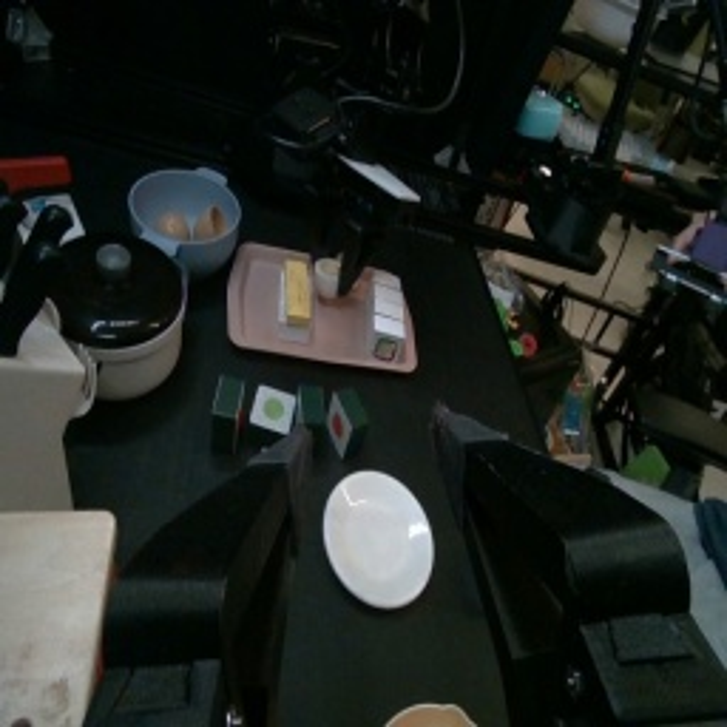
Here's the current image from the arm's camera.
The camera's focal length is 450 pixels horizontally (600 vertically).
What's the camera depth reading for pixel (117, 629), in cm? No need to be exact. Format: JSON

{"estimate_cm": 7}

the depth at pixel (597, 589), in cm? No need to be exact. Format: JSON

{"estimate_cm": 7}

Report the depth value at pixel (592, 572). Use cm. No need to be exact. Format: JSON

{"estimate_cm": 7}

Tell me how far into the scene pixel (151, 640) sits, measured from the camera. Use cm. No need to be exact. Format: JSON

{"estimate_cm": 7}

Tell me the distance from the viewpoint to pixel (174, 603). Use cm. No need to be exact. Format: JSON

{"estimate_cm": 7}

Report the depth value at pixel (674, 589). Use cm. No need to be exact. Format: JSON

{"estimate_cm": 7}

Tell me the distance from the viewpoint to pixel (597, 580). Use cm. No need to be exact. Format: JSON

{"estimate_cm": 7}

